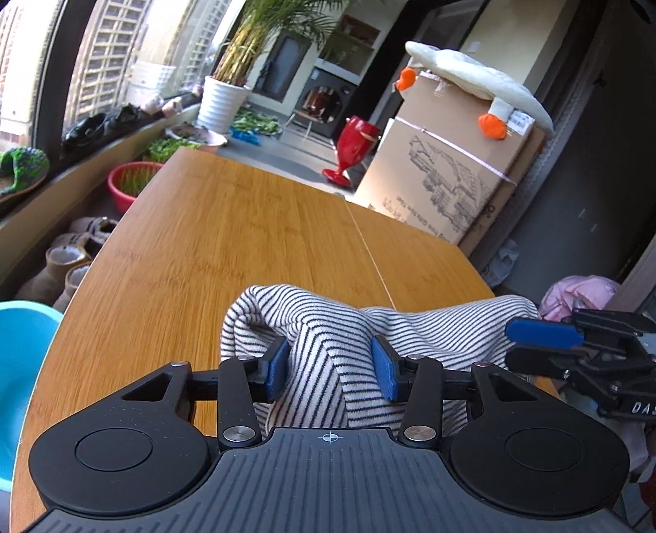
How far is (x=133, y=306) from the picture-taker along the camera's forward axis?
6.62 inches

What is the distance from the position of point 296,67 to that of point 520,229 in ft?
10.684

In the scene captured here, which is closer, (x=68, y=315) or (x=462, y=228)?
(x=68, y=315)

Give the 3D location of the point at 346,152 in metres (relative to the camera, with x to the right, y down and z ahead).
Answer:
(0.136, -0.885, 2.194)

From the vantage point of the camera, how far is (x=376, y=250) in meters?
0.400

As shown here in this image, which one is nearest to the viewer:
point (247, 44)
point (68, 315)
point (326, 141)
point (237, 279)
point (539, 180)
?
point (68, 315)

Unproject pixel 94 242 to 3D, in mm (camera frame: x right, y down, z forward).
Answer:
(-674, -80, 691)

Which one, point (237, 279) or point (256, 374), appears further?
point (237, 279)

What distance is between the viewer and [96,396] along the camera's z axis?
11.4cm

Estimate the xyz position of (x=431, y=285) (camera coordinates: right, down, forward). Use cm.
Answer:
(13.8, 2.0, 39.6)

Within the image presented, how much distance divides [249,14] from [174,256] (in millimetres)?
2116

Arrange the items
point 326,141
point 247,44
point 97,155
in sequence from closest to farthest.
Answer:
point 97,155 < point 247,44 < point 326,141

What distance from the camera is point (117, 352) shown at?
0.457 feet

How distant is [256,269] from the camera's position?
0.842 ft

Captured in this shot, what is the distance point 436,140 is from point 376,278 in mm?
774

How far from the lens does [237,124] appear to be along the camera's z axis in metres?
2.392

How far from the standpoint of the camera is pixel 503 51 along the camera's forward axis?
1.057 meters

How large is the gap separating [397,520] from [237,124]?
2821 millimetres

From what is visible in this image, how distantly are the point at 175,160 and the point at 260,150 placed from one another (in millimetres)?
2052

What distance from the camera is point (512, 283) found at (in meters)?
2.004

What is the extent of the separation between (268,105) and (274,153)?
67.60 inches

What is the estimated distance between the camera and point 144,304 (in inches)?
6.84
